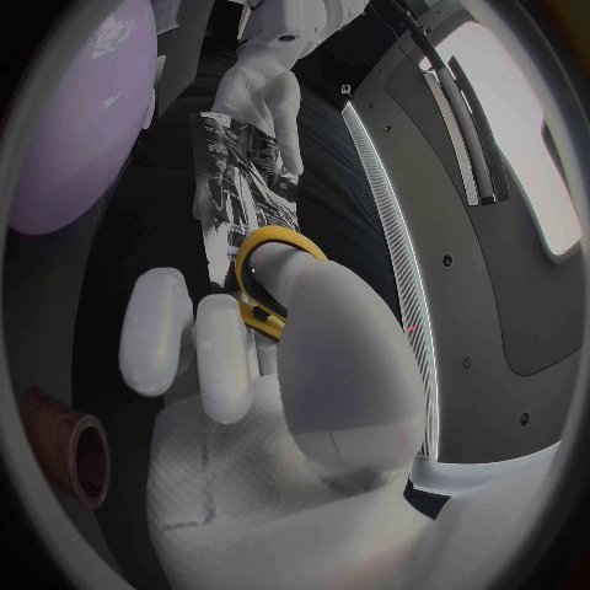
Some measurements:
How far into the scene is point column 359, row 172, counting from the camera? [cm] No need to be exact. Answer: 150 centimeters
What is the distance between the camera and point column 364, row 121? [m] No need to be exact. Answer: 1.56 meters
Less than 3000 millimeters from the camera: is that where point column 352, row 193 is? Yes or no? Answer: Yes
